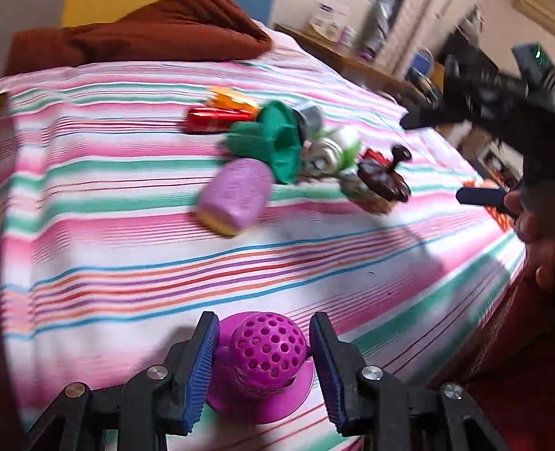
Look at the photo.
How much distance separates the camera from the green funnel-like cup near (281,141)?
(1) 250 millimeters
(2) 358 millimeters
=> (1) 250 millimeters
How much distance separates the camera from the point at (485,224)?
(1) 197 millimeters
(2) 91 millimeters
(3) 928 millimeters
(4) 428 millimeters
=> (4) 428 millimeters
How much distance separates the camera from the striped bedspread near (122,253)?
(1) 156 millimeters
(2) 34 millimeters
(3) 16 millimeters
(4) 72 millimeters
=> (1) 156 millimeters
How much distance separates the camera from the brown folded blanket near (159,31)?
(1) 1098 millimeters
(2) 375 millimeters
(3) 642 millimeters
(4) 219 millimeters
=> (2) 375 millimeters
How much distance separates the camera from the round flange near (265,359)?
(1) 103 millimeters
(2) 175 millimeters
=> (1) 103 millimeters
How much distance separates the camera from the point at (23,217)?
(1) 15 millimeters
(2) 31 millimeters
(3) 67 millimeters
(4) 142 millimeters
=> (4) 142 millimeters
